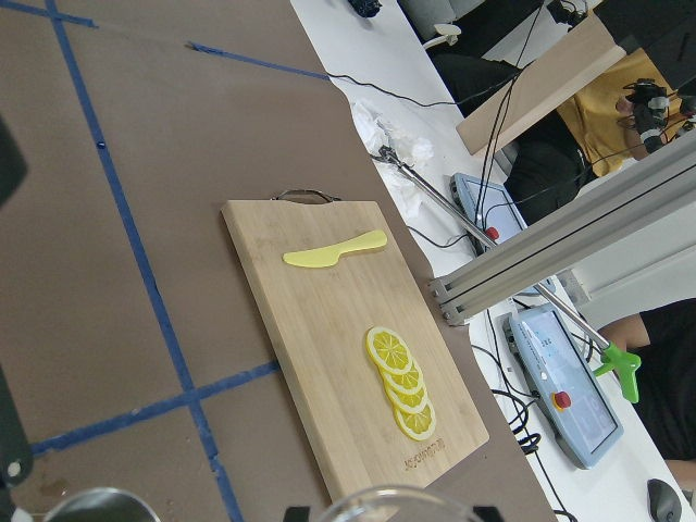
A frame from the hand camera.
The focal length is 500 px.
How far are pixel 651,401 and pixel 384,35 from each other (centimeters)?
My estimate is 127 centimeters.
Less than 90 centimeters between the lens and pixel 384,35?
No
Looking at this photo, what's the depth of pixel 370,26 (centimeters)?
128 centimeters.
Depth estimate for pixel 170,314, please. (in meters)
Maybe 0.42 meters.
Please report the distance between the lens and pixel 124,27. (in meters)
That's 0.55 meters.
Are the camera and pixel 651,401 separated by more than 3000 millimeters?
No
